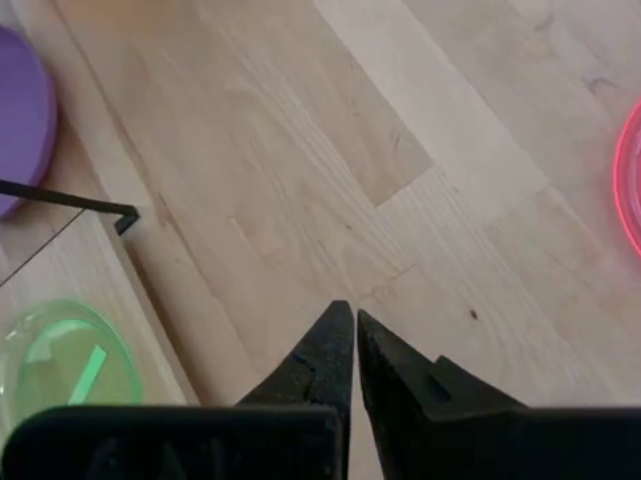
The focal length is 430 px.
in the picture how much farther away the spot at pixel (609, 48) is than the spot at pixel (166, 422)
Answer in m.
0.217 m.
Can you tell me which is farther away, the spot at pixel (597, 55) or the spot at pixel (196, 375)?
The spot at pixel (196, 375).
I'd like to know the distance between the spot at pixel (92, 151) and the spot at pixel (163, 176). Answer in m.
0.085 m.
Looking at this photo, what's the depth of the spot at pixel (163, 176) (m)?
0.355 m.
